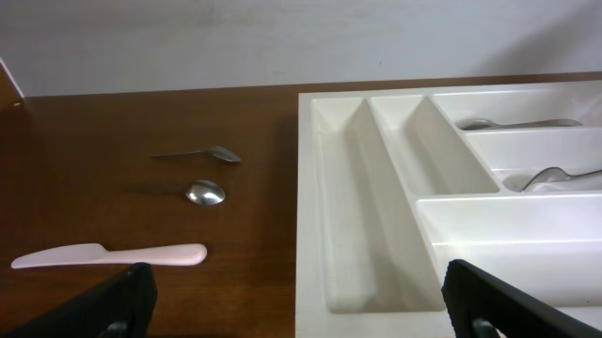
Robot, is the white plastic knife near (80,253) under 10 cm from your finger tips? Answer yes or no.
No.
What's the sideways correction so the jaws line up with the metal spoon near (552,174) in centimetres? Use signs: + is right.
28.2
if the hand moves 10 cm straight ahead, does it still fall short of the metal spoon near (552,174)
Answer yes or no.
Yes.
